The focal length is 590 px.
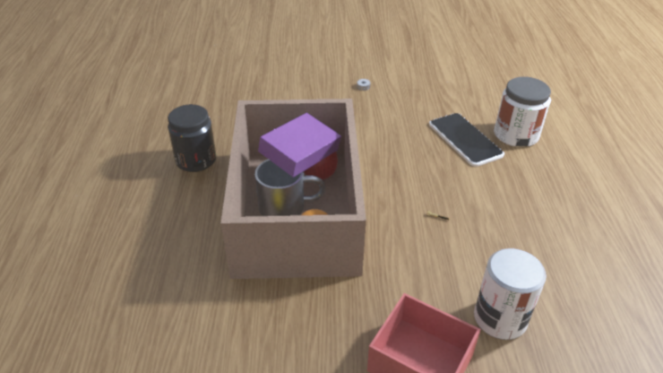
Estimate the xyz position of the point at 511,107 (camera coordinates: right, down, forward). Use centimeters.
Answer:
(32.8, -14.5, 108.9)

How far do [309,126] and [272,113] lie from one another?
0.086 m

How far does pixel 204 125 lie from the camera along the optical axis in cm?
102.5

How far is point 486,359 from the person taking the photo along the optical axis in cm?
79.7

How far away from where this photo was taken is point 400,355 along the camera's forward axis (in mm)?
797

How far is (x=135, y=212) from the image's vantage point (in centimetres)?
99.8

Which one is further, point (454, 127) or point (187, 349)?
point (454, 127)

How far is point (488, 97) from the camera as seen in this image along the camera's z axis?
4.149 feet

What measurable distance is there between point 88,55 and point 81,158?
0.396 meters

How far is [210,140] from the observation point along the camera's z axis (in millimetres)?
1050

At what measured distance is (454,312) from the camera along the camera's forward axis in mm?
853

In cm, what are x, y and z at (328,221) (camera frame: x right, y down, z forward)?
(-0.4, 4.9, 81.9)

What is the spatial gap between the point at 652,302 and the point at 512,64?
2.202 feet

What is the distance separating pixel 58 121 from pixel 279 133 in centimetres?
51.8

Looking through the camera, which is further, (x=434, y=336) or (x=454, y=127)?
(x=454, y=127)

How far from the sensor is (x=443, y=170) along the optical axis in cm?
108.5

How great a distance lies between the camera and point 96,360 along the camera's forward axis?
788 mm

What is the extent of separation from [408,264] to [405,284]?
0.130 ft

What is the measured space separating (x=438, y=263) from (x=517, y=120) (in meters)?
0.344

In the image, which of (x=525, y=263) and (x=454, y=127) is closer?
(x=525, y=263)

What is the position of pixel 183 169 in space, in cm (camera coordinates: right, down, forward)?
(-26.8, -3.2, 106.8)
